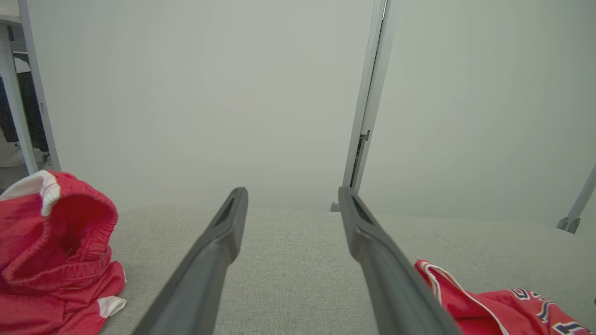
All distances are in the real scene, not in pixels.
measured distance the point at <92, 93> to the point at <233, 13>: 47.2 centimeters
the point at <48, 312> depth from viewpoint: 18.3 centimeters
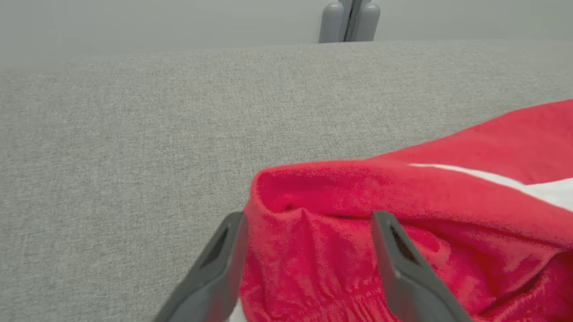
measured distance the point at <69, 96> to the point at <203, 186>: 13.7 centimeters
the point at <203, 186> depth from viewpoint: 19.8 centimeters
